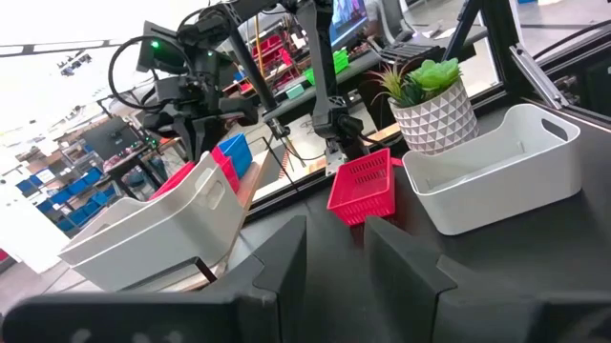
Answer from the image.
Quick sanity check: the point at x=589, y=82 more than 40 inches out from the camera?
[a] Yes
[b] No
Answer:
b
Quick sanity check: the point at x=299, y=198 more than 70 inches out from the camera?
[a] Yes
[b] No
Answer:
b
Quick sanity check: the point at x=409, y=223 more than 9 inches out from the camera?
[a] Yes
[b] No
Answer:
a
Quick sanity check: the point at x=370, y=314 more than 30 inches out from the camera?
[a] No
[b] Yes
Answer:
a
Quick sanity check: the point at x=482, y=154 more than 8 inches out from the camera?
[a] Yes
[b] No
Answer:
a
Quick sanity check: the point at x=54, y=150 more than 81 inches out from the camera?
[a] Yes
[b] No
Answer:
a
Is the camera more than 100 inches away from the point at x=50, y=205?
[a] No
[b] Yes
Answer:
b
